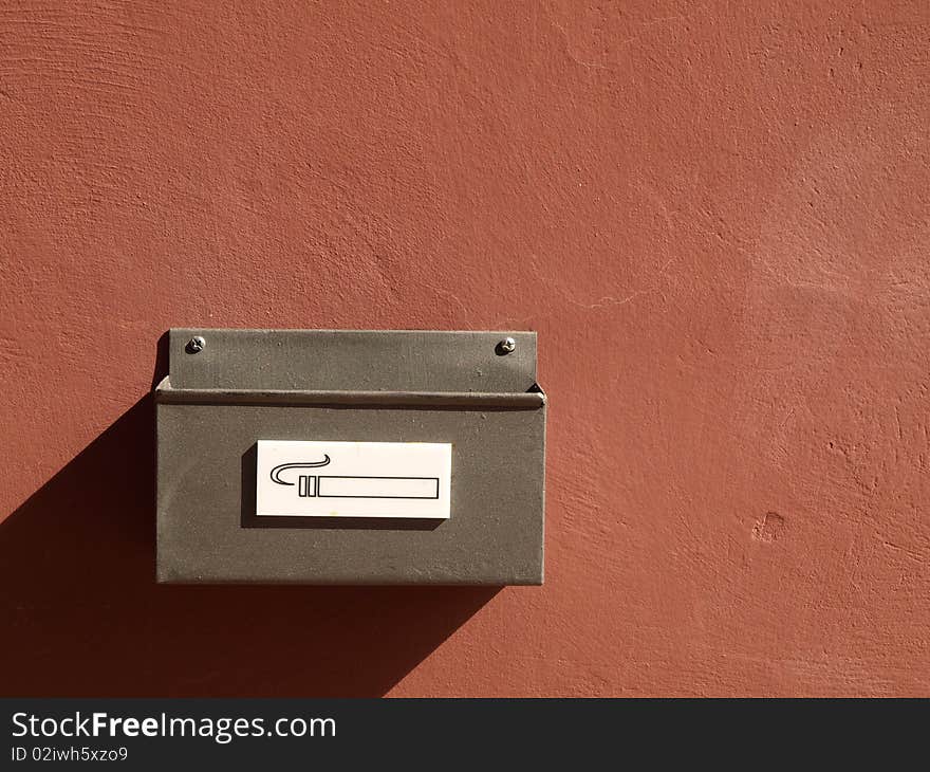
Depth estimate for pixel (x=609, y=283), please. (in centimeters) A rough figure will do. 72 cm, roughly.
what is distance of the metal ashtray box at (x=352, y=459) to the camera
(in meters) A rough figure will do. It's about 0.66 m away.
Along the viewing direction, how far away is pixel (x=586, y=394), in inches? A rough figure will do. About 29 in from the camera.
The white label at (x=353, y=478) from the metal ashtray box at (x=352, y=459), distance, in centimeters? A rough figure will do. Somewhere around 1 cm.
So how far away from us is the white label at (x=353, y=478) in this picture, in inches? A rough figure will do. The camera is 26 in from the white label at (x=353, y=478).
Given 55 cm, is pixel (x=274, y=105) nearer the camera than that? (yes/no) No
